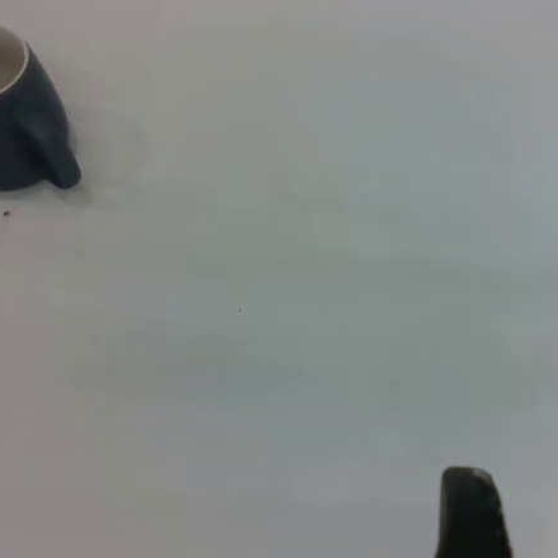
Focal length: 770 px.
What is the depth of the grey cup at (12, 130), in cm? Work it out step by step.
True size ≈ 10.9 cm
Opposite edges: (12, 33), (12, 189)
Apparent size = 189 − 33 = 156 px
Depth = focal length × true size / apparent size = 770 × 10.9 / 156 = 53.8 cm
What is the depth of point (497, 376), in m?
0.505
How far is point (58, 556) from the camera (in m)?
0.446
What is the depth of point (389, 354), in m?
0.511
